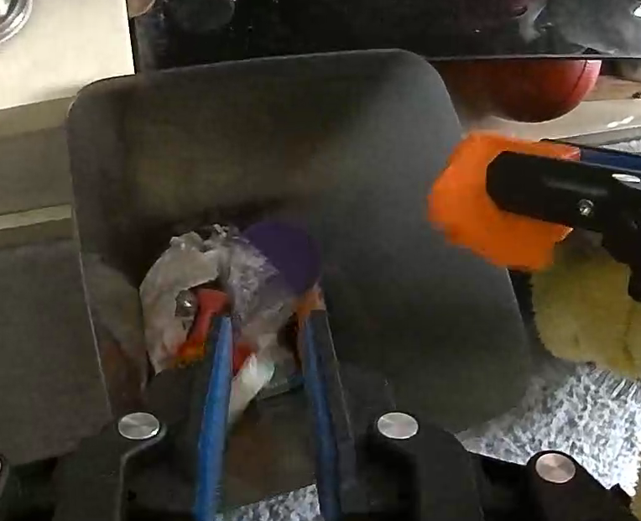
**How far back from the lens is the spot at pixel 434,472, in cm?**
~6.8 cm

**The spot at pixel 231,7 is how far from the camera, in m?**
~0.253 m

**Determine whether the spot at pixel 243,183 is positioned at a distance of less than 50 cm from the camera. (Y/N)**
Y

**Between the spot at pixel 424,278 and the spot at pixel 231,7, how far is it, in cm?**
~17.4 cm

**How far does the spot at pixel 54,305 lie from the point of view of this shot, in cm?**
~38.0 cm

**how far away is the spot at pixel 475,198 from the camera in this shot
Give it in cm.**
~16.0 cm

